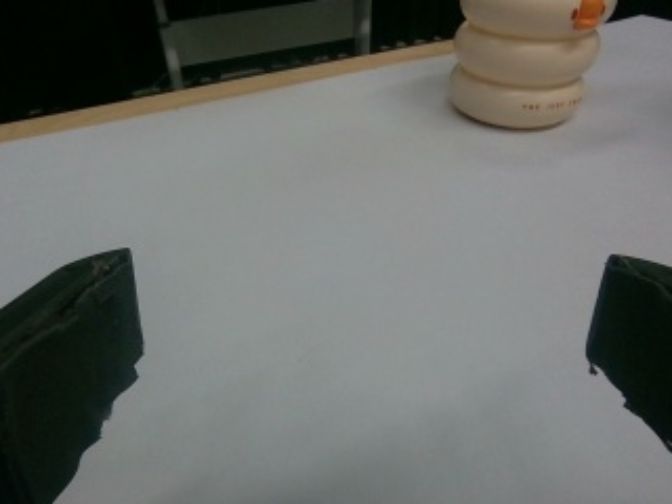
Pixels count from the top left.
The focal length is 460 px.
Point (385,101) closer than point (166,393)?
no

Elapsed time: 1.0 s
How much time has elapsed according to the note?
1.0 s

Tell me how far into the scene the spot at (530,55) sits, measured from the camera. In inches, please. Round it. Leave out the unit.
12

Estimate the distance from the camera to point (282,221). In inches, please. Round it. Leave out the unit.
10

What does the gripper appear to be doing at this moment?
It seems to be held open over the table without grasping anything.

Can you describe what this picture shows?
Two dark, worn gripper jaws are open over a white tabletop, with a cream ringed object bearing an orange detail near the far edge.

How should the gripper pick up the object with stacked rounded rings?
Close the jaws gently around its rounded sides and keep it upright while lifting.

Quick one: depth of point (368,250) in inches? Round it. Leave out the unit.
9

